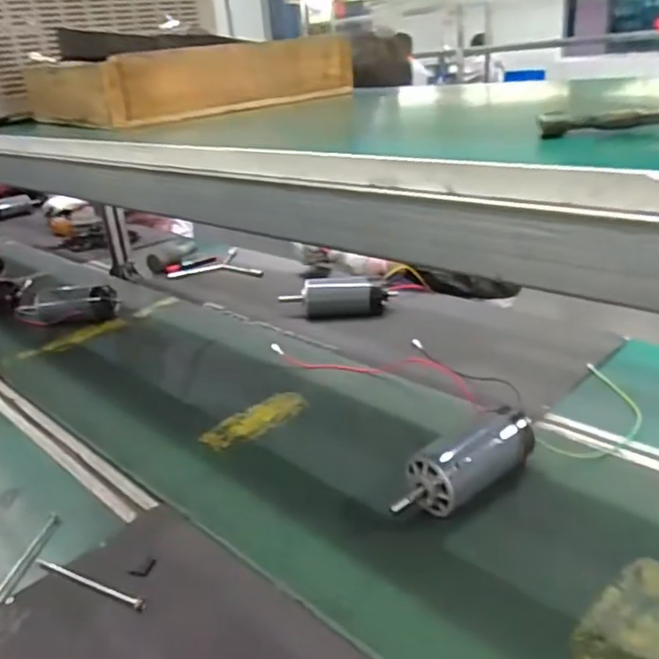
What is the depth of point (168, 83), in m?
0.722
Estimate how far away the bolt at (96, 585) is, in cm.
62.1
